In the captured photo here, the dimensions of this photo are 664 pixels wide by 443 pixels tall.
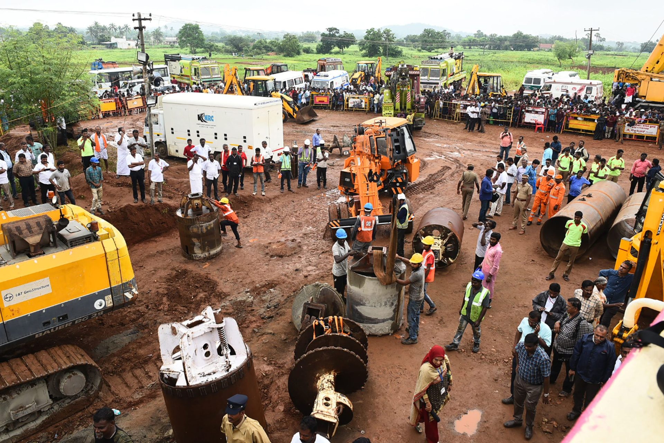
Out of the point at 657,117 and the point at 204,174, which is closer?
the point at 204,174

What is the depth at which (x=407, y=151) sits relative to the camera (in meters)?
14.6

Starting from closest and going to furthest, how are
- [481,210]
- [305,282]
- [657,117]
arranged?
[305,282], [481,210], [657,117]

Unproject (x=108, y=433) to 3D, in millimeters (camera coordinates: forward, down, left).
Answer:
(5012, 2188, 2310)

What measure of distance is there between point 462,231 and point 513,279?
5.14 feet

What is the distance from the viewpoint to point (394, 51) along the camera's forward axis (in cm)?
7488

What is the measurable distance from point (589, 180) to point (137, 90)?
30012 mm

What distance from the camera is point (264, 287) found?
1060 centimetres

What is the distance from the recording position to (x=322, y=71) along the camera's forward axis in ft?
125

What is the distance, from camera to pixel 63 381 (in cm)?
708

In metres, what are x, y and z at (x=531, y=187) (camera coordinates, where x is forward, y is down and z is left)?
(12.64, -0.90, -5.21)

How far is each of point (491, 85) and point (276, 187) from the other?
2117 centimetres

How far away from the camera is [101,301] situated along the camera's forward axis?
7.62 meters

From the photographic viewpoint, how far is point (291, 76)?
112 ft

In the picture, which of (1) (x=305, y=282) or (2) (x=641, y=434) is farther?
(1) (x=305, y=282)

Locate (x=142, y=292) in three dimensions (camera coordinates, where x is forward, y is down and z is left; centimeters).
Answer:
(1053, 155, 412)

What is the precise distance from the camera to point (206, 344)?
19.2 ft

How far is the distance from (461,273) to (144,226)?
8.50 m

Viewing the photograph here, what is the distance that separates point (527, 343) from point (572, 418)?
1.65 metres

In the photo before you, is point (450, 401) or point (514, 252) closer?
point (450, 401)

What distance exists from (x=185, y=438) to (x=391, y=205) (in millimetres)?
8398

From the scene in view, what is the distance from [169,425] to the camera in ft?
22.6

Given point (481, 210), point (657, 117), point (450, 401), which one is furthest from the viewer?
point (657, 117)
